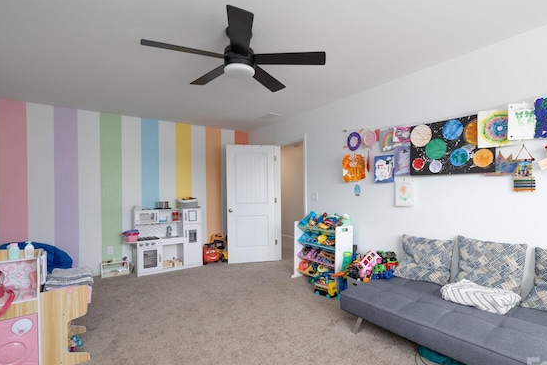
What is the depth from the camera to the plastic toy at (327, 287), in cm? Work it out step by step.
Opposite edges: (312, 284), (338, 284)
Real size across the line of sight: about 30.0 cm
Apparent size = 338 - 312 = 26 px
Focal length: about 280 px
Depth = focal length * real size / apparent size = 280 * 30.0 / 26 = 323.1 cm
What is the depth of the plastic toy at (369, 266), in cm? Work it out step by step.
Opposite edges: (378, 254), (358, 275)
Real size across the line of sight: about 30.5 cm
Apparent size = sqrt((378 - 358)^2 + (275 - 254)^2) = 29 px
Depth = focal length * real size / apparent size = 280 * 30.5 / 29 = 294.5 cm
